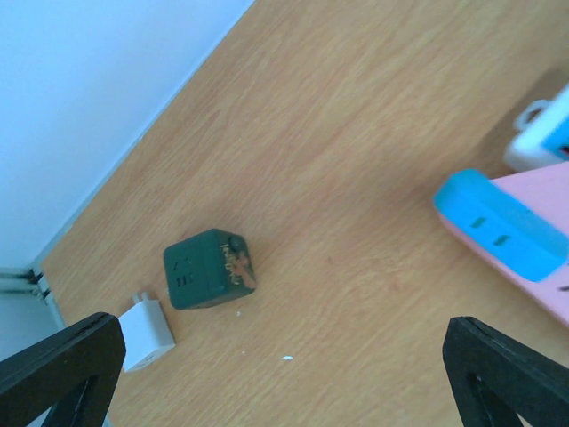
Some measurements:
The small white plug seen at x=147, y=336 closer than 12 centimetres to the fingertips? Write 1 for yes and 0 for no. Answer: 0
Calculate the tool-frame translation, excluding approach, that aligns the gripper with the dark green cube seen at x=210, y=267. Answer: Left: 6.1 centimetres / down: 9.2 centimetres.
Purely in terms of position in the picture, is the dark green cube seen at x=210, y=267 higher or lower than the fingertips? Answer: Higher.
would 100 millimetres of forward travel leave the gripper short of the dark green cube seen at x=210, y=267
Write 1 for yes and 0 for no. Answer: 1
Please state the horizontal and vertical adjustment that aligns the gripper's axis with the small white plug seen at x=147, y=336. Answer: Left: 13.1 centimetres / down: 17.9 centimetres.
